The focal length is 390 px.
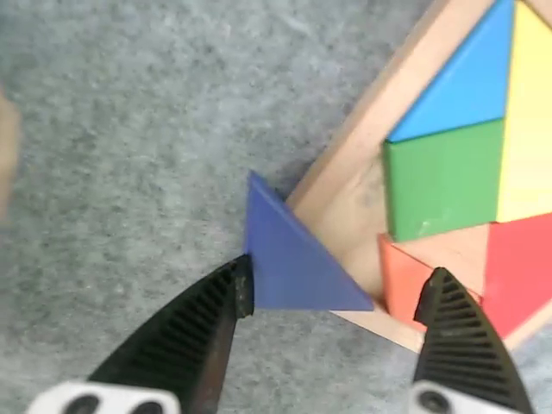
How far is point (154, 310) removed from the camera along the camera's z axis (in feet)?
0.488

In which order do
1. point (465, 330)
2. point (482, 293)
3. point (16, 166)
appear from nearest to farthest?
point (465, 330) → point (16, 166) → point (482, 293)

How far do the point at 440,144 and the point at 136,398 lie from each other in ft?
0.337

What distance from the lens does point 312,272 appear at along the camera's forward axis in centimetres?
12.7

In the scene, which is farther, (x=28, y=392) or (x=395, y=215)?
(x=28, y=392)

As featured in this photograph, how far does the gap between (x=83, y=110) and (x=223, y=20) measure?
0.047m

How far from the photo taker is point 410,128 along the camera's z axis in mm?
115

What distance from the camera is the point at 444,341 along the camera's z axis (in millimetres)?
92

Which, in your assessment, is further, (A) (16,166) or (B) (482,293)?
(B) (482,293)

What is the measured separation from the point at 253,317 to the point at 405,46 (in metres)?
0.112

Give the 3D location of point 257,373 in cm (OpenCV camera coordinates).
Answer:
(-1.2, 7.3, 17.3)

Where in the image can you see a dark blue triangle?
[290,258]

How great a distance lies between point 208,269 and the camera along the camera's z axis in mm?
143

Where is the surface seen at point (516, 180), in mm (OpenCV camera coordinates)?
(76, -9, 128)

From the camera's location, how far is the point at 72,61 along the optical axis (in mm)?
105

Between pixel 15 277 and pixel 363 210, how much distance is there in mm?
123

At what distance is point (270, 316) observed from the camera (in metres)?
0.158

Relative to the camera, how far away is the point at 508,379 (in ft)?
0.263
